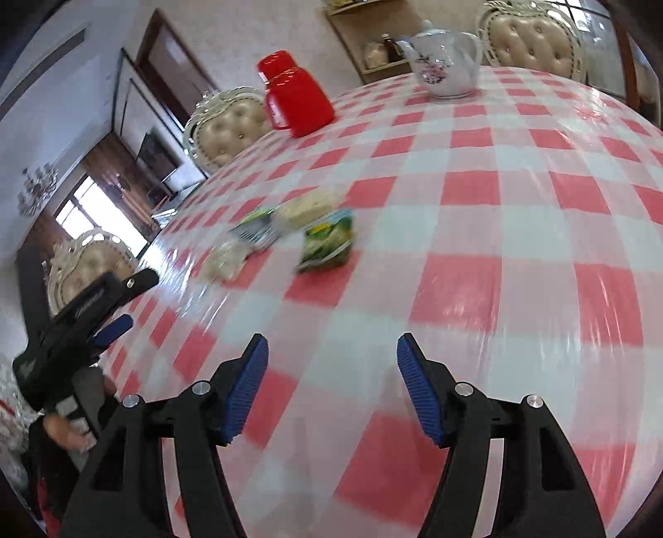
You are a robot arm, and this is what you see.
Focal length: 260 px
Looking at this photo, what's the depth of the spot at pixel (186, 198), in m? 2.663m.
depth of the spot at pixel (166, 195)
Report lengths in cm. 376.0cm.
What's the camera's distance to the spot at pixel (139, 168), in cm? 363.4cm.
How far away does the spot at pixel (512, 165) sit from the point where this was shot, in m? 0.187m.
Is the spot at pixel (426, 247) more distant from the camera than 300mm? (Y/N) N.
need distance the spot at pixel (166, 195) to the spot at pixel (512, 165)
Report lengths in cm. 496.9cm.
